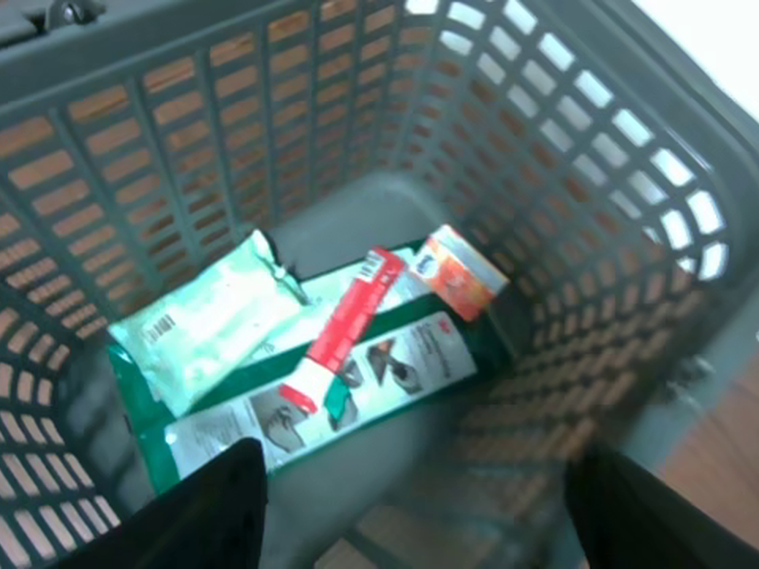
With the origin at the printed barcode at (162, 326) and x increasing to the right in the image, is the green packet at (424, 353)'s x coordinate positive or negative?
Positive
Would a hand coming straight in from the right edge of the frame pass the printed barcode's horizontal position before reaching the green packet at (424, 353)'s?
No
